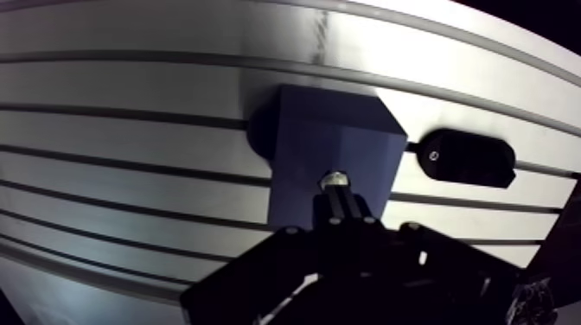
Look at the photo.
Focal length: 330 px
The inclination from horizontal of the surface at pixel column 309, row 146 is 1°.
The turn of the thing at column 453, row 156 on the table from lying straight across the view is 1°.
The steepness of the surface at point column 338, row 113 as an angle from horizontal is 90°.
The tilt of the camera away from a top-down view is 30°.
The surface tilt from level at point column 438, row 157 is 11°.
